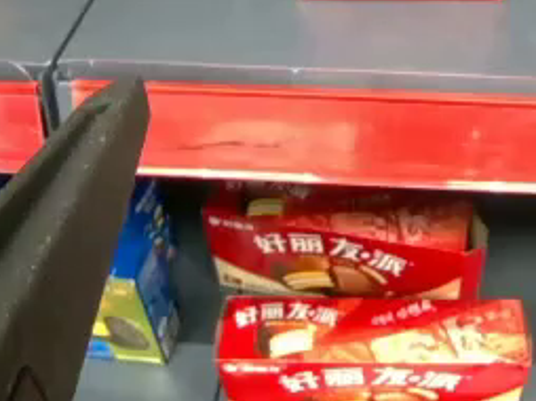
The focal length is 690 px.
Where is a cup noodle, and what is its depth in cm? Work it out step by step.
Pixel: (336, 364)
Edges: (220, 363), (530, 363)
Apparent span = 530 − 220 = 310 px
True span ≈ 22.7 cm
Depth = focal length × true span / apparent span = 690 × 22.7 / 310 = 50.5 cm
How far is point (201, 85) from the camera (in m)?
0.28
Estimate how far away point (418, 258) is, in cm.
58.1
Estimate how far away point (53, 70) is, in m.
0.29
